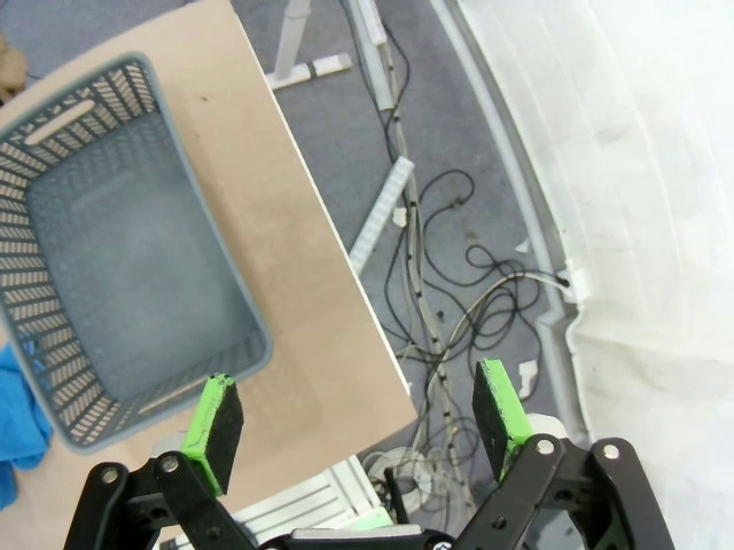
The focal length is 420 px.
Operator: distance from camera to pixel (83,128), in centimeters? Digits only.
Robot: 33.8
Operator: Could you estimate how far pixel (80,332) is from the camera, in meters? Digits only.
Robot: 0.386
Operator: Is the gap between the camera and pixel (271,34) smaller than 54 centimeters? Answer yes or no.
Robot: No
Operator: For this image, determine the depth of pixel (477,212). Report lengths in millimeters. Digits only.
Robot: 1504
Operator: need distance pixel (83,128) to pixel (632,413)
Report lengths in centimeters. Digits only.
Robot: 185.2
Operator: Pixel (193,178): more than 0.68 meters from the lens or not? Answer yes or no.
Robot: No
